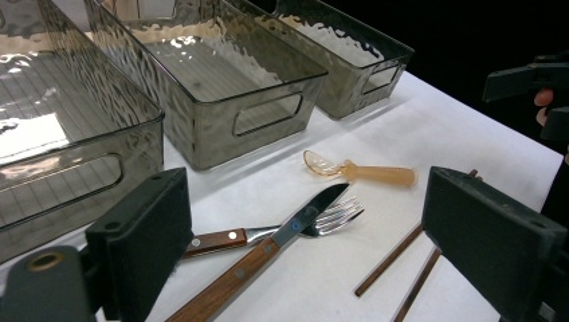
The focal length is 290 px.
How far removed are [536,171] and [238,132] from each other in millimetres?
419

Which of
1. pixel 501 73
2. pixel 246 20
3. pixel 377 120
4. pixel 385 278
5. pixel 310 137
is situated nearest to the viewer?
pixel 385 278

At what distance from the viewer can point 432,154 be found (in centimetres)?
37.4

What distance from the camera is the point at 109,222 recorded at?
0.061 m

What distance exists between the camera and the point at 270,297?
20.0 cm

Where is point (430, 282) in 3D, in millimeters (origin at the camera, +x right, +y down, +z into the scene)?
(121, 100, 237)

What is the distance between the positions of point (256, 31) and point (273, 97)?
0.471 ft

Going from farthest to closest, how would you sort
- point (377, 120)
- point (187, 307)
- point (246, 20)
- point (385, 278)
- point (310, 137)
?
point (377, 120) → point (246, 20) → point (310, 137) → point (385, 278) → point (187, 307)

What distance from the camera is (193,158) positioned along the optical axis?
25.5 cm

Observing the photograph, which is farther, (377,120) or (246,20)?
(377,120)

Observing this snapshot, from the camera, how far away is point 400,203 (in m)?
0.296

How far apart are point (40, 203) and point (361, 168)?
275 mm

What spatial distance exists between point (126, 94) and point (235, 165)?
110 mm

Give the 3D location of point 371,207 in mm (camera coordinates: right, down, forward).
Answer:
(86, 45, 283)

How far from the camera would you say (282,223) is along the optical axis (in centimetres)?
24.3

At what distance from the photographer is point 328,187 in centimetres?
28.9

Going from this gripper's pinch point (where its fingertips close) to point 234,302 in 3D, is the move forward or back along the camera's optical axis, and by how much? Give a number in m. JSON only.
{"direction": "forward", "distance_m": 0.079}

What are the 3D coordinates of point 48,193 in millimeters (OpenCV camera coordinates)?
(-172, 24, 212)

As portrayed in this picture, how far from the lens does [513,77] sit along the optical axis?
260mm

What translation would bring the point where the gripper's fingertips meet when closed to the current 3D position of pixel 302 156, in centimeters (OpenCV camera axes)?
(1.0, -1.1, 20.2)

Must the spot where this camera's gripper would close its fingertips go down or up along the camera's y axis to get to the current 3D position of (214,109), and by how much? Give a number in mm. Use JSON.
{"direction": "up", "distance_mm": 46}

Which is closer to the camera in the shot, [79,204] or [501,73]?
[79,204]

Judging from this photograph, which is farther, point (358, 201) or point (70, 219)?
point (358, 201)

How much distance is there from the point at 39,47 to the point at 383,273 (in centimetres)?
43.3

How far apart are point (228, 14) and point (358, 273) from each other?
0.354 m

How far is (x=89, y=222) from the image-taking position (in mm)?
202

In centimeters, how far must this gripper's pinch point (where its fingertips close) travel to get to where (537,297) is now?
7.1
